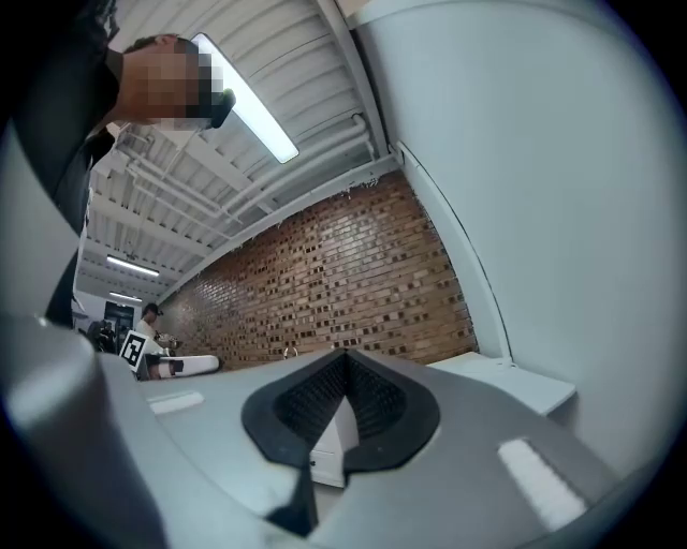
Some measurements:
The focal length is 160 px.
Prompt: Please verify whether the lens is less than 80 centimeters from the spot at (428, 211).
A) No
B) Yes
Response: A)

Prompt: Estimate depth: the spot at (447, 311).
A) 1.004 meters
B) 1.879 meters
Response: A)

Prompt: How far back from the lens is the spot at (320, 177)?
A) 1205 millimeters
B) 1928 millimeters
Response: B)

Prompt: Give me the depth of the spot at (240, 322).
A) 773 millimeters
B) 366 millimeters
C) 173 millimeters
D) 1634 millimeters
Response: D)

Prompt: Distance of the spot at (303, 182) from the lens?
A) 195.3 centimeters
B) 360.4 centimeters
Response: A)

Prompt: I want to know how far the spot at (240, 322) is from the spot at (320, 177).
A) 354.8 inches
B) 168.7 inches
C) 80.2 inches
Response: C)

